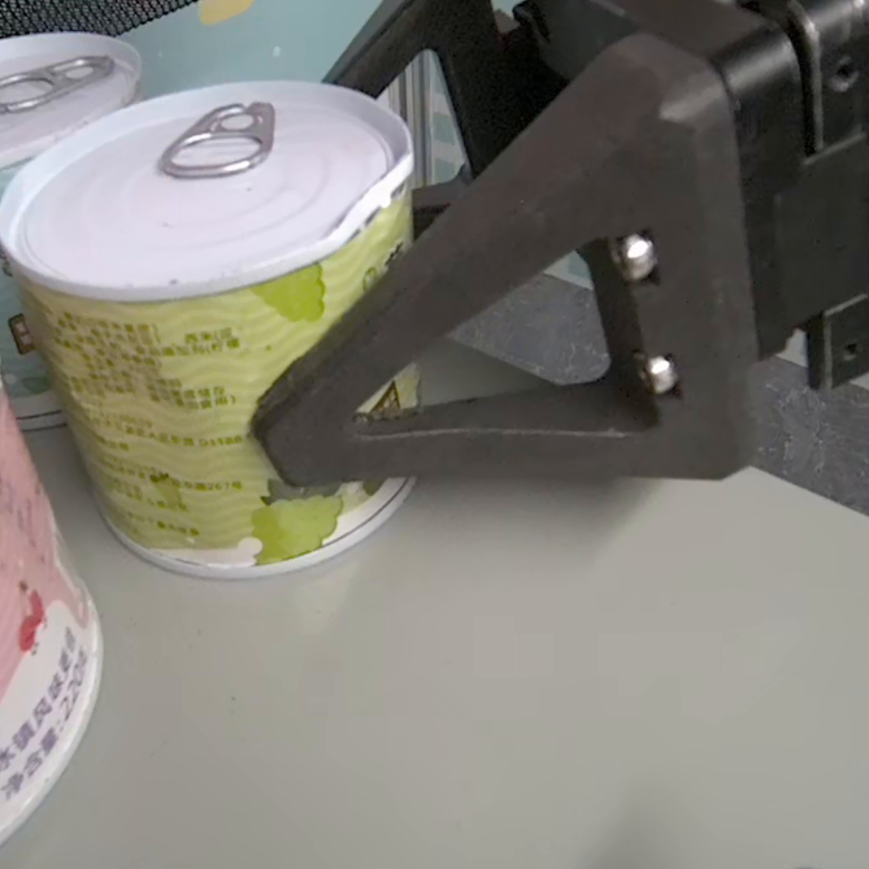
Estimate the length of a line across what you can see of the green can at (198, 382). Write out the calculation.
True span ≈ 9.2 cm
Endpoints: (195, 567), (204, 88)
Span in pixels = √((204 - 195)² + (567 - 88)²) = 479 px
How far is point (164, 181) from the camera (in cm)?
15.8
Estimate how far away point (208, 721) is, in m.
0.147
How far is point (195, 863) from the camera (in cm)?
12.9
